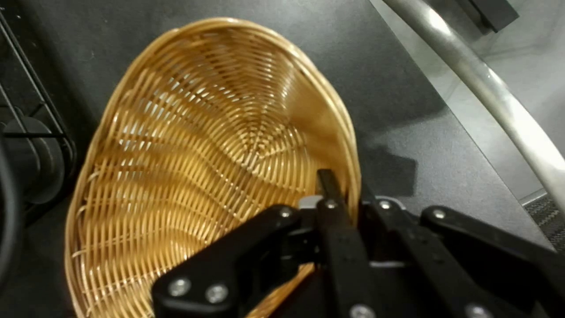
For this image, determine the depth of the bowl seen at (198, 153). (Unit: cm) 22.5 cm
Identify the one closer to the camera: the spot at (350, 82) or the spot at (96, 47). the spot at (350, 82)
How far from the spot at (441, 204) is the spot at (207, 123) in cm? 18.3 cm
